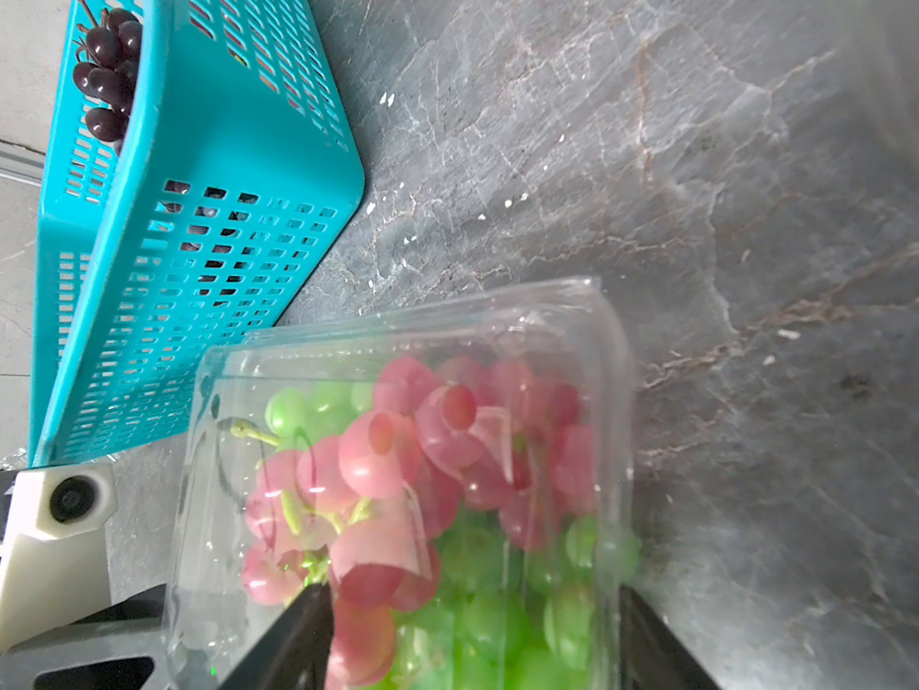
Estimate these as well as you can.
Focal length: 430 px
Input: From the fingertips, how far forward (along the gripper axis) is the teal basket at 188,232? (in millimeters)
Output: 122
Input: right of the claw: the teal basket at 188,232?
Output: nope
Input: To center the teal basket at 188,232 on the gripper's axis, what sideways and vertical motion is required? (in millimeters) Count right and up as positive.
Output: (-123, 51)
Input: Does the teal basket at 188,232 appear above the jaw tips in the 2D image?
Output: yep
